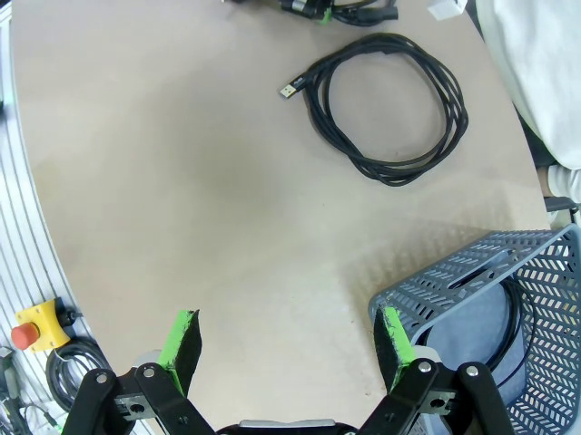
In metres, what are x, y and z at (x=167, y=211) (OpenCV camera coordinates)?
(-0.124, -0.014, 0.318)

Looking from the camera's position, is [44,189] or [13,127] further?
[13,127]

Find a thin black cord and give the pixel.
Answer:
(513, 312)

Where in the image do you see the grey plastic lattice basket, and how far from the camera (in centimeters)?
(454, 272), 28.6 centimeters

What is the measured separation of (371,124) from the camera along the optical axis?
33.3 cm

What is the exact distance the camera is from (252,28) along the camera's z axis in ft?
1.039

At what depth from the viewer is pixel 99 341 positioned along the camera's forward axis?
1.038ft

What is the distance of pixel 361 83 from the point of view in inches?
13.01

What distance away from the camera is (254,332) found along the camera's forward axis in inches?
13.07

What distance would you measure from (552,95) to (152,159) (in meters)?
0.482

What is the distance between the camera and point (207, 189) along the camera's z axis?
0.321m

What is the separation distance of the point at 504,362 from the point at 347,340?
0.796 ft

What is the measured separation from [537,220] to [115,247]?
527 mm

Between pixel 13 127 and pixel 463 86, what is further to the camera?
pixel 13 127

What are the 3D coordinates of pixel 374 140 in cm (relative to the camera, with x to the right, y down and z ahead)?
(9.0, -9.0, 33.4)

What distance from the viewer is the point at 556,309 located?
28.3 centimetres

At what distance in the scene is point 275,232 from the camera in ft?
1.080

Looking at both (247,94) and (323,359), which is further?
(323,359)

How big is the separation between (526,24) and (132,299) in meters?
0.571
